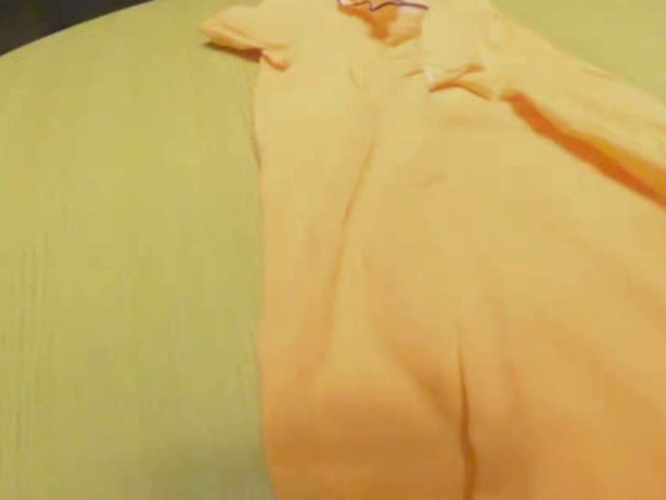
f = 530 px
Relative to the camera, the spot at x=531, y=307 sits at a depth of 19 cm.
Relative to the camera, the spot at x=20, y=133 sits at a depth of 36 cm.
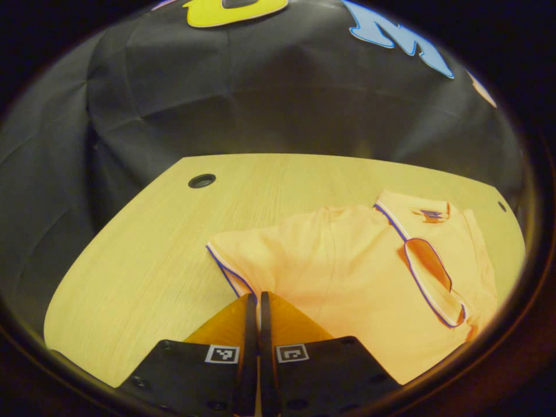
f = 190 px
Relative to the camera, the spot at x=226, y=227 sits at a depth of 22 cm.
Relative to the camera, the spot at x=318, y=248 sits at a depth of 19 cm.
